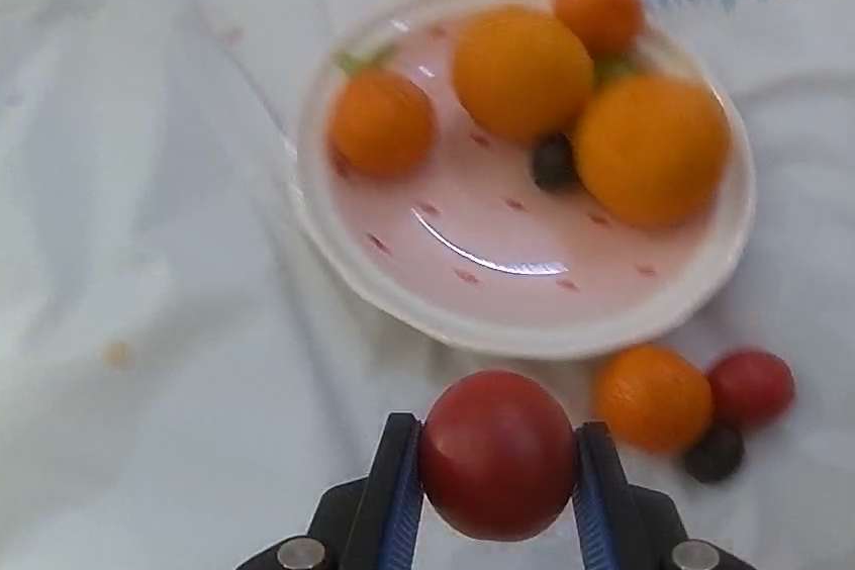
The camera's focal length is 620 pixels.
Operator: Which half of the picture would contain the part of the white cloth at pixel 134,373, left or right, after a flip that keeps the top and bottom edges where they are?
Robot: Right
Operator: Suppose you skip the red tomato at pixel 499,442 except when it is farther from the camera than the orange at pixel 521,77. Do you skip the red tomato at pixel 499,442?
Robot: Yes
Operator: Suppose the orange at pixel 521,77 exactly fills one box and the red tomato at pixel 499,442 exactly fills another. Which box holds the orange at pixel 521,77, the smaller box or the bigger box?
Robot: The bigger box
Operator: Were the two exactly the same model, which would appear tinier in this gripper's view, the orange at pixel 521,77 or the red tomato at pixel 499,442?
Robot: The orange
